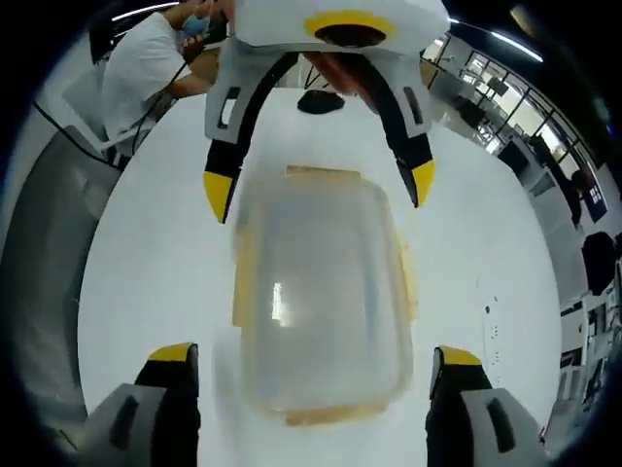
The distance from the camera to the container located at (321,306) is 0.18 meters.
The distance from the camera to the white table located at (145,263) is 0.18 meters.
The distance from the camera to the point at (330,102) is 0.32 meters.
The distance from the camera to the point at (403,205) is 0.26 meters.
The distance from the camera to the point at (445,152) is 0.37 meters.
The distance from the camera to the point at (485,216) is 0.30 meters.
